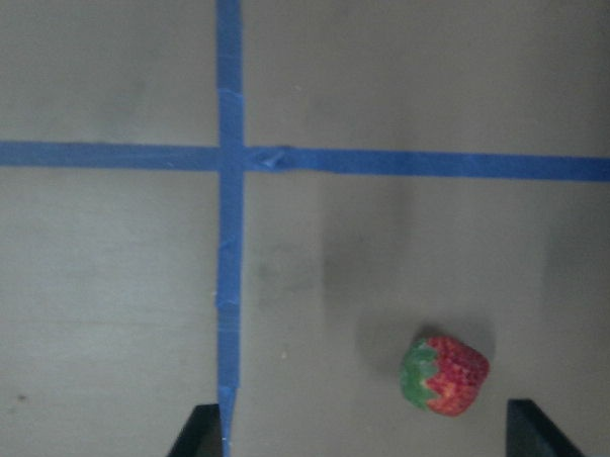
1. Is the strawberry on the gripper's right or left side?
A. left
B. right
B
2. Robot, how far forward along the approach axis is the strawberry from your fingertips?
A. 44 mm
B. 14 mm
C. 78 mm
D. 25 mm
D
